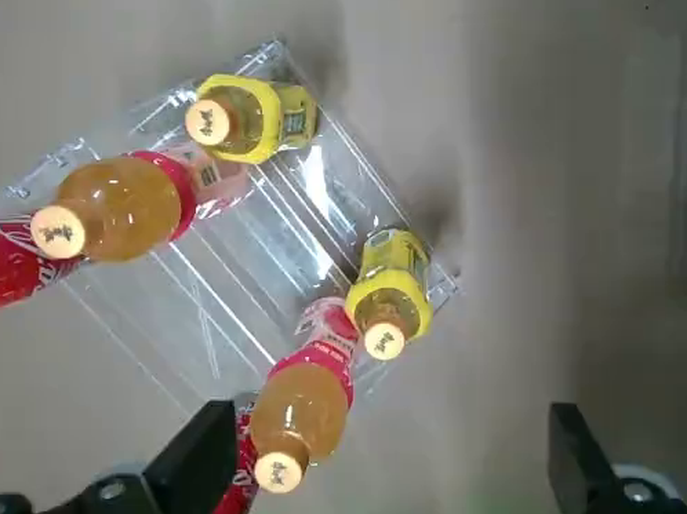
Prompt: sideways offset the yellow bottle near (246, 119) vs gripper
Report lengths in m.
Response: 0.116 meters left, approximately.

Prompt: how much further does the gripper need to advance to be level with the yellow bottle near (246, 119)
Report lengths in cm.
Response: About 21.7 centimeters along the axis.

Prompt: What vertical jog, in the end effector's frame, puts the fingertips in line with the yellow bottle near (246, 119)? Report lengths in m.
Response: It's 0.104 meters up.

